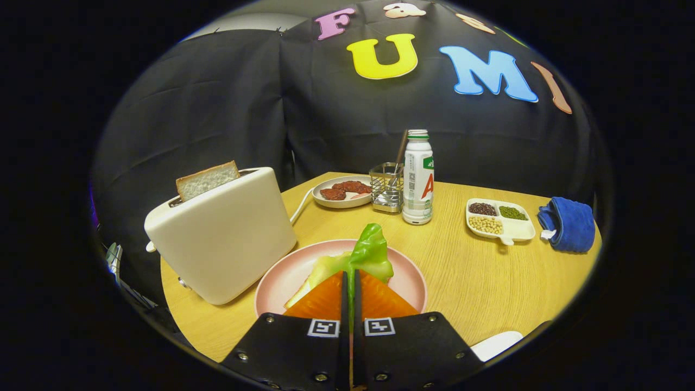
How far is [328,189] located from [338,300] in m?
0.465

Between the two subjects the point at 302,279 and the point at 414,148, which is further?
the point at 414,148

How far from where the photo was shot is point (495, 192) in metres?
0.421

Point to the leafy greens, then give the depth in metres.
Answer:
(364, 255), 0.156 metres

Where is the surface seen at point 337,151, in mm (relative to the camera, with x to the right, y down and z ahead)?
(-64, -265, 766)

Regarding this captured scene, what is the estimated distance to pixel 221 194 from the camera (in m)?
0.176

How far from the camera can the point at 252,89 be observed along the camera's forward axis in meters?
0.621

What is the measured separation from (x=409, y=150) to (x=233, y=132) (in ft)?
2.606

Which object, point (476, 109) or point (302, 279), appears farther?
point (476, 109)

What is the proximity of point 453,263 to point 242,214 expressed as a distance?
0.318 metres

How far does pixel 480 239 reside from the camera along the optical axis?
0.260 meters

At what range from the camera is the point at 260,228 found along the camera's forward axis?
23.7 cm

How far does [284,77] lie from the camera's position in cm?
69.5

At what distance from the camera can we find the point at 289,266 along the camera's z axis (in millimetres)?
241

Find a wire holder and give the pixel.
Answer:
[387, 187]

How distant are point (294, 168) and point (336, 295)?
37.76 inches

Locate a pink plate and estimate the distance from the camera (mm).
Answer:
(282, 277), 224 mm

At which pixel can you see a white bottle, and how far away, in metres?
(417, 178), 0.309 metres

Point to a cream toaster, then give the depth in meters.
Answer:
[222,239], 0.179 meters

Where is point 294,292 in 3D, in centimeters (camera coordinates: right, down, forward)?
(-7.8, 14.1, 20.3)

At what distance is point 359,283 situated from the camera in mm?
113

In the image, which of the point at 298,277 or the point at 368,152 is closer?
the point at 298,277
